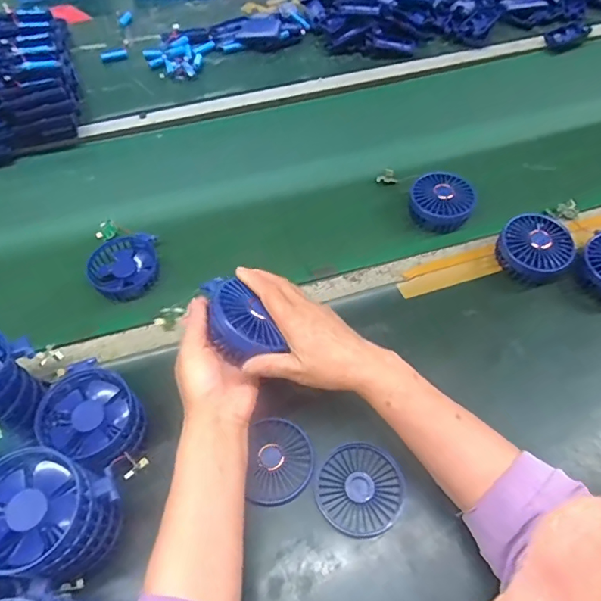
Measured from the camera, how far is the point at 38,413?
1.530 feet

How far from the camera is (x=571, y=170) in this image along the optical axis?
3.340 ft

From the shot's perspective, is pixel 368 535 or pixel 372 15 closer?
pixel 368 535

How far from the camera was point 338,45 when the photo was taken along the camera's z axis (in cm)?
92.0

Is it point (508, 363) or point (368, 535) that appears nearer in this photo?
point (368, 535)

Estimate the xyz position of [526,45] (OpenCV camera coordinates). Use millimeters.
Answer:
(412, -466, 887)

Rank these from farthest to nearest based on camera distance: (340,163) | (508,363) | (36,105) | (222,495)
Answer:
(340,163) > (36,105) > (508,363) > (222,495)

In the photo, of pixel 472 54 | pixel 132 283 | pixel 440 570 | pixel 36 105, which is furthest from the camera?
pixel 472 54

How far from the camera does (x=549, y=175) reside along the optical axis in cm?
107.4

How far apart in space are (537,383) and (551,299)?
0.353ft

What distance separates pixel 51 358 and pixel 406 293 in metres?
0.421

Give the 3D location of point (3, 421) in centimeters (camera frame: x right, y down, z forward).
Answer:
(-27.6, 11.3, 45.1)

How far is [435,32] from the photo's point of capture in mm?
940

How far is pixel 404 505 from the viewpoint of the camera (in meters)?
0.482

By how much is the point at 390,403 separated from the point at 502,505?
0.395ft

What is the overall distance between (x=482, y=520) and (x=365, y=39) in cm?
83.7

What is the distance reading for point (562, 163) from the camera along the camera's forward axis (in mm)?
1023

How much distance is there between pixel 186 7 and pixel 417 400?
1.037m

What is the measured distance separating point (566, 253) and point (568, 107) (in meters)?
1.033

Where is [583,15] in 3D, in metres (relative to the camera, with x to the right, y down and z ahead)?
(0.561, -0.564, 0.962)

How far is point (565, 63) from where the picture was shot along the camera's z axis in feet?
4.196

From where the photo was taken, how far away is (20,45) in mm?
811
